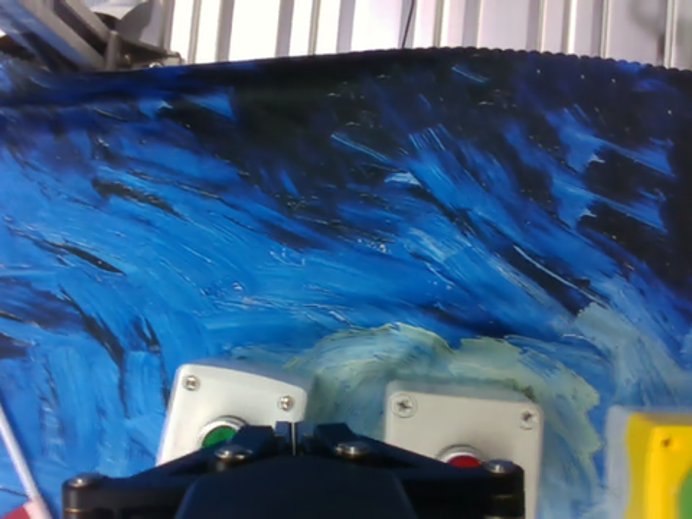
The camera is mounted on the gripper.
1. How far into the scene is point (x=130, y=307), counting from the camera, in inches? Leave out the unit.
16.3
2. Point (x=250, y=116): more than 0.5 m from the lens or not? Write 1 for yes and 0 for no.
0
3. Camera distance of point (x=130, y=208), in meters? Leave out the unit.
0.419
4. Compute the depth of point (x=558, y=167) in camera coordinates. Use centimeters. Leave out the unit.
41.6
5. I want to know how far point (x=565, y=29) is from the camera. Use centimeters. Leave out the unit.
42.1
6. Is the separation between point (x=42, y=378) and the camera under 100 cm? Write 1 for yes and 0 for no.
1
